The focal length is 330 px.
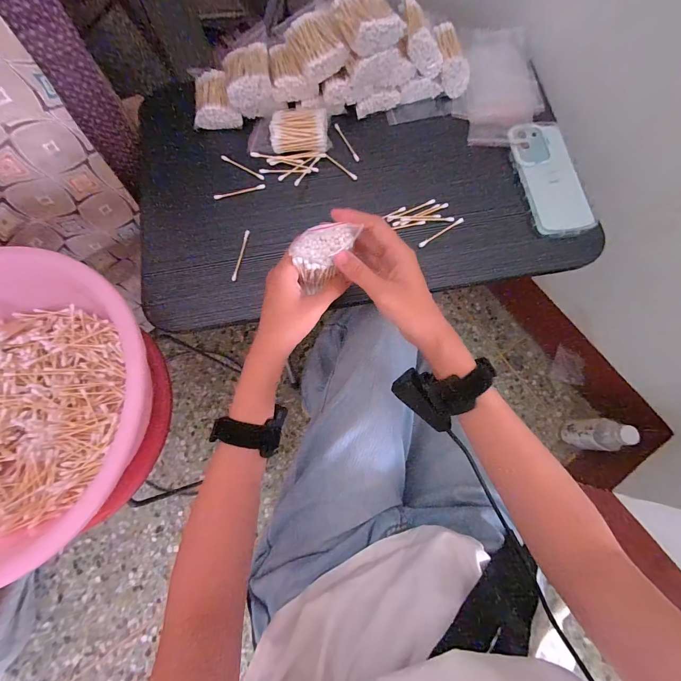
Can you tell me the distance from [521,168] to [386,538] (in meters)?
0.493

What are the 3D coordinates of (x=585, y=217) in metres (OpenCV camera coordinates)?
(0.310, -0.155, 0.415)

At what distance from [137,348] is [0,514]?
9.75 inches

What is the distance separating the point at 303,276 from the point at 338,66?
29.1cm

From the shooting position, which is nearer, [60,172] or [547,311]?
[60,172]

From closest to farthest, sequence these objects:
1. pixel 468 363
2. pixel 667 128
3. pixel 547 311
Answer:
pixel 468 363 → pixel 667 128 → pixel 547 311

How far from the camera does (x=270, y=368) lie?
12.44 inches

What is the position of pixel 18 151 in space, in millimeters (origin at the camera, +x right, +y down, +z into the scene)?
(-367, -215, 375)

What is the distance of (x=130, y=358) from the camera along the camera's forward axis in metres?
0.342

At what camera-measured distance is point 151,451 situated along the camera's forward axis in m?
0.426

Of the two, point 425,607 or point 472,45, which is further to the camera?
point 472,45

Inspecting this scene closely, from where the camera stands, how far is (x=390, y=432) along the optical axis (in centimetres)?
41.4

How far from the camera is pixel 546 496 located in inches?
10.64

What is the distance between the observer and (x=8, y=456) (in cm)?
39.5

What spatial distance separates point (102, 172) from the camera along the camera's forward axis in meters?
0.446

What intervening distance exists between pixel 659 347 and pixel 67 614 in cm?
134.7

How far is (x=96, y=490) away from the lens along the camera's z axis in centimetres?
31.0

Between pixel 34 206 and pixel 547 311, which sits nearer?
pixel 34 206

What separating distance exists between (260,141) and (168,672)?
1.793ft

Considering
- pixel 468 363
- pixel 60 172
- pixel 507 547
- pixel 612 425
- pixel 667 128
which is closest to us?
pixel 468 363

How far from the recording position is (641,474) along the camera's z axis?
606mm

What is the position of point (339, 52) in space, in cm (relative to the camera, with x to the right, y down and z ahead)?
(-0.1, -34.9, 39.9)

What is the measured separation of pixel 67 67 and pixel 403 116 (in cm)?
40.4
